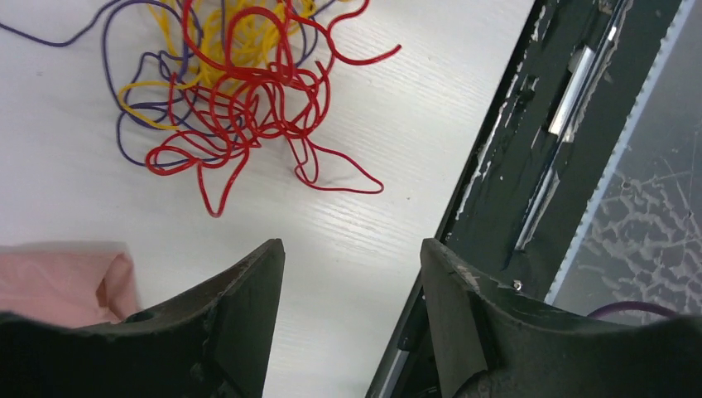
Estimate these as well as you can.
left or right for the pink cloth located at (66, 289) left
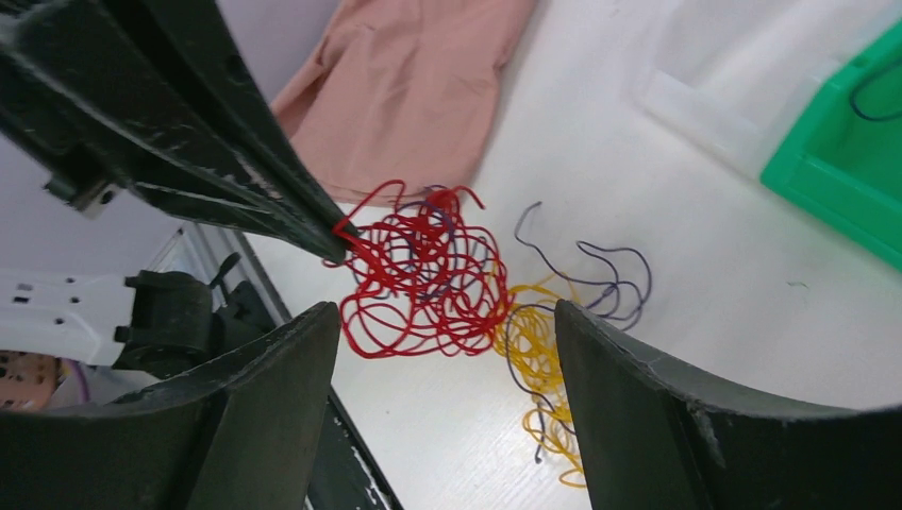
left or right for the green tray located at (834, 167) right
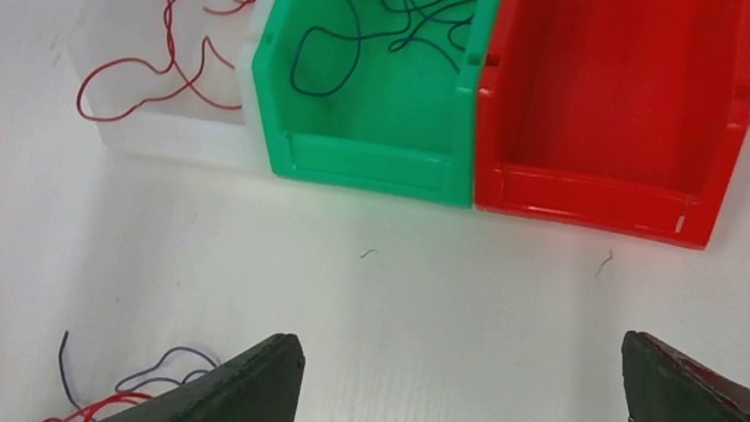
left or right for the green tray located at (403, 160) left
